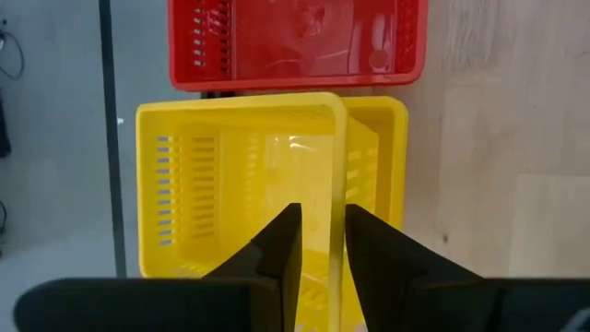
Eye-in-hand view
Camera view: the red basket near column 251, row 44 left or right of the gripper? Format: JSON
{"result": "left"}

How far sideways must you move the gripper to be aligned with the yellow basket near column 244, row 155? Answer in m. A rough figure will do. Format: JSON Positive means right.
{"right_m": -0.05}

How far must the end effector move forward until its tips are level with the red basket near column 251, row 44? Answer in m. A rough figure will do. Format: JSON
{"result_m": 0.15}

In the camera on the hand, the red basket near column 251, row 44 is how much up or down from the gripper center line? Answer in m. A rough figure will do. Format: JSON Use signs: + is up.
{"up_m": 0.07}

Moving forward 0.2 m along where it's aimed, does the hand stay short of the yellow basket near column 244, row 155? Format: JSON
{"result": false}

